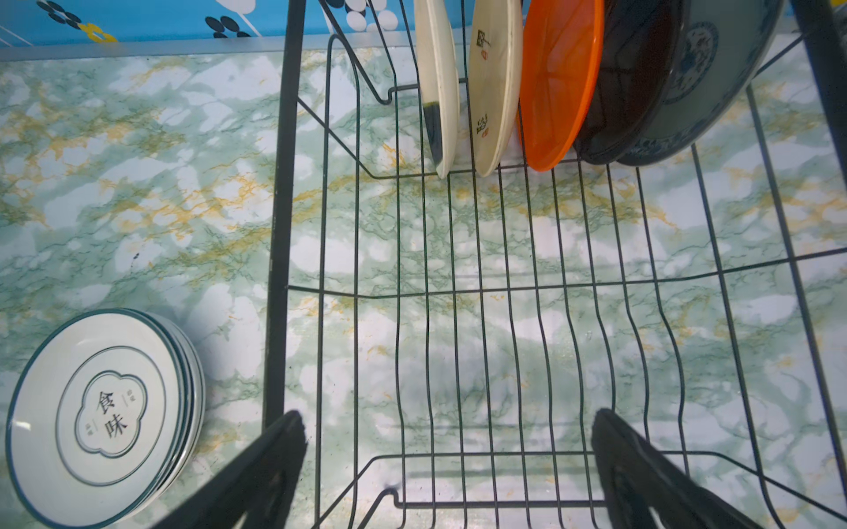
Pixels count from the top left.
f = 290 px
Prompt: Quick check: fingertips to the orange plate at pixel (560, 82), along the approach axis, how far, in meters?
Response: Something like 0.205 m.

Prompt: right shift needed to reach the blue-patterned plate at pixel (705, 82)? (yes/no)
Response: Yes

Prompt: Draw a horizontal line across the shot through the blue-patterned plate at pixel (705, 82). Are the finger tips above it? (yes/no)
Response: No.

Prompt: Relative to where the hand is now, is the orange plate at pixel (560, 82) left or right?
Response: Right for the orange plate at pixel (560, 82).

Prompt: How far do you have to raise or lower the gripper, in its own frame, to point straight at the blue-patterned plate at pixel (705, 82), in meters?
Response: Shift 0.099 m up.

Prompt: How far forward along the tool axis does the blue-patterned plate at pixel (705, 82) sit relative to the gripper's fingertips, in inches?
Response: 6.9 in more.

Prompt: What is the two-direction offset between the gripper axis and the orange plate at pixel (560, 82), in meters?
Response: Move the gripper 0.092 m right and 0.100 m up.

